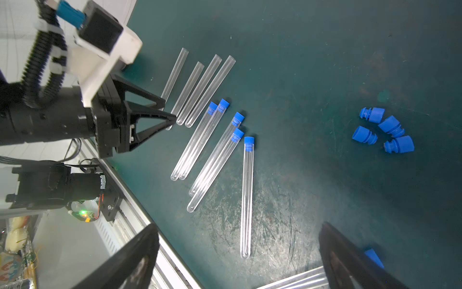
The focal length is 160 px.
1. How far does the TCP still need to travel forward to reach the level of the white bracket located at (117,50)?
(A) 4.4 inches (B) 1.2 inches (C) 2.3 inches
A
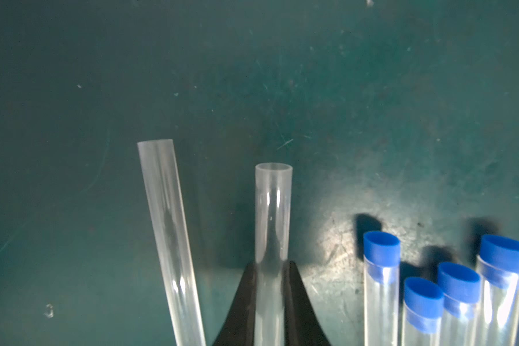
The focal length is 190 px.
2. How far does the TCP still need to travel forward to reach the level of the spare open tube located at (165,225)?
0.5 inches
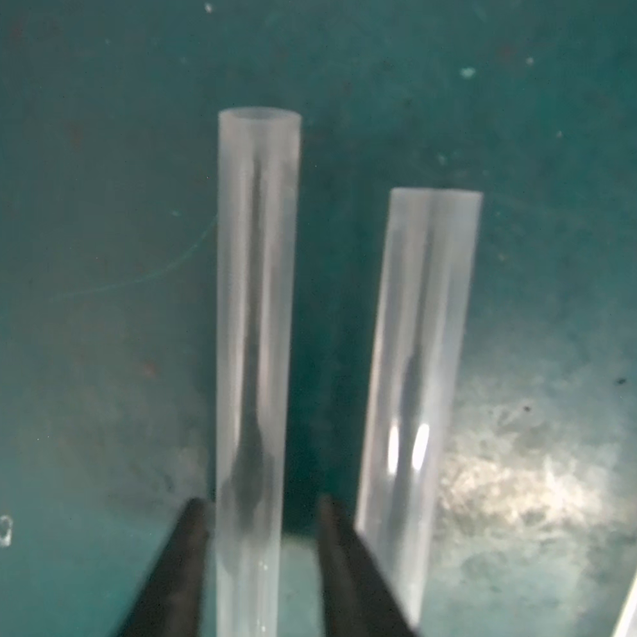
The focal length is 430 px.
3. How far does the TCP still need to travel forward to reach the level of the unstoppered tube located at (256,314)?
0.5 inches
